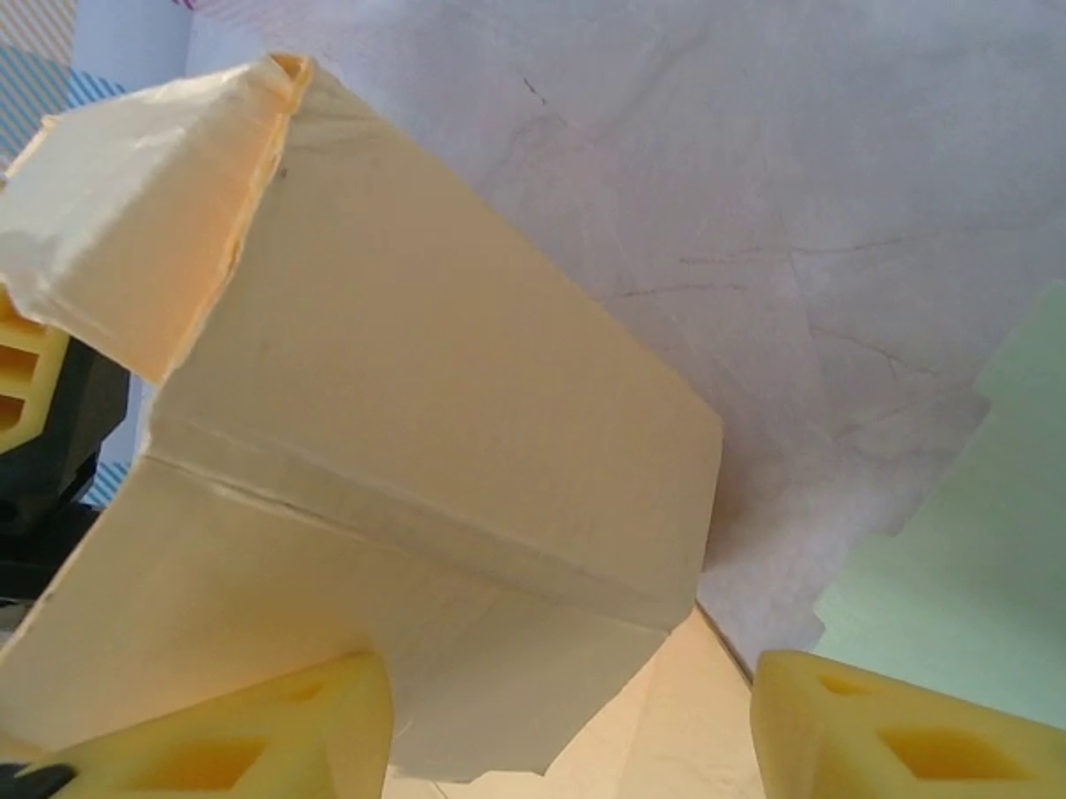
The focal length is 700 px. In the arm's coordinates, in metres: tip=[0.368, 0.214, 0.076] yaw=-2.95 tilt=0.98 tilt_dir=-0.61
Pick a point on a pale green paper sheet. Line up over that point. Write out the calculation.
Pale green paper sheet: pixel (996, 601)
Where the gripper would land: (805, 642)
Offset right in the image ≈ 0.034 m
Offset up in the image ≈ 0.009 m
Image right, in the arm's axes = (cos(yaw), sin(yaw)) = (cos(-2.95), sin(-2.95)) = (-0.982, -0.190)
Image up, in the arm's axes = (-sin(yaw), cos(yaw)) = (0.190, -0.982)
Move = offset right × image right + offset up × image up = 0.034 × (-0.982, -0.190) + 0.009 × (0.190, -0.982) = (-0.032, -0.015) m
New position = tip + move = (0.368, 0.214) + (-0.032, -0.015) = (0.336, 0.199) m
Distance to move = √((-0.032)² + (-0.015)²) = 0.035 m
Lined up before the move (within 0.02 m)? 0.035 ≥ 0.02, so no
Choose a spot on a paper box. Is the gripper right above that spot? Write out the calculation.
Paper box: pixel (414, 455)
Where the gripper would land: (805, 642)
Offset right in the image ≈ -0.002 m
Offset up in the image ≈ 0.029 m
Image right, in the arm's axes = (cos(yaw), sin(yaw)) = (cos(-2.95), sin(-2.95)) = (-0.982, -0.190)
Image up, in the arm's axes = (-sin(yaw), cos(yaw)) = (0.190, -0.982)
Move = offset right × image right + offset up × image up = -0.002 × (-0.982, -0.190) + 0.029 × (0.190, -0.982) = (0.007, -0.028) m
New position = tip + move = (0.368, 0.214) + (0.007, -0.028) = (0.375, 0.186) m
Distance to move = √(0.007² + (-0.028)²) = 0.029 m
Lined up (within 0.02 m)? 0.029 ≥ 0.02, so no
